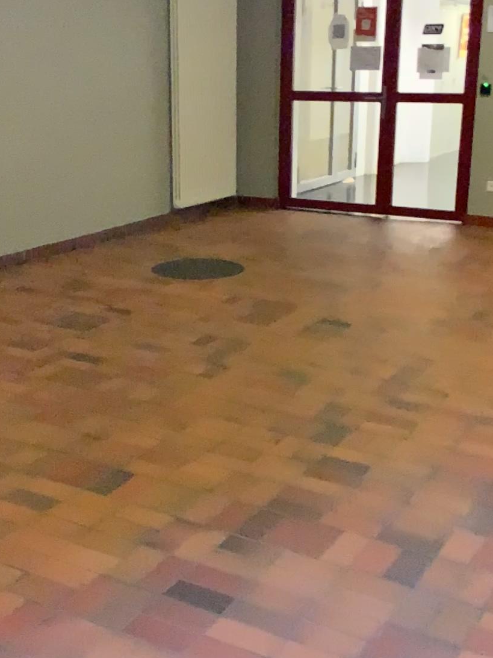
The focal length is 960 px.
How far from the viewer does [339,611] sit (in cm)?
268

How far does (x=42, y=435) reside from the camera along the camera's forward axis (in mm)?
3832

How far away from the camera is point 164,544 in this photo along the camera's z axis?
3.02 m

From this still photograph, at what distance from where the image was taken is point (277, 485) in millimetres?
3451

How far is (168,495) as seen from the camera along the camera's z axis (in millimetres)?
3360

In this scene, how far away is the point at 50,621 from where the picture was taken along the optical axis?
2.61 metres

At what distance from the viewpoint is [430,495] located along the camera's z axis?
3.39 metres

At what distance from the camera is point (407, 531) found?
124 inches
